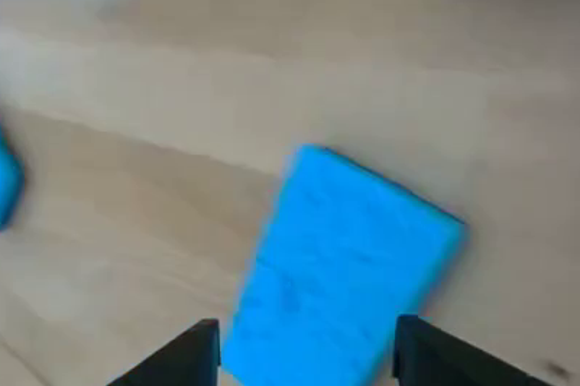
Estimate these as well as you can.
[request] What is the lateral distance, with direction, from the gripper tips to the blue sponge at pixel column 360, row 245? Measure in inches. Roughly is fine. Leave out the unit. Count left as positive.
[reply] -1
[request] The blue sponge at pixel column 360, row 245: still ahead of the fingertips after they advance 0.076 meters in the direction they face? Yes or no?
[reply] No.
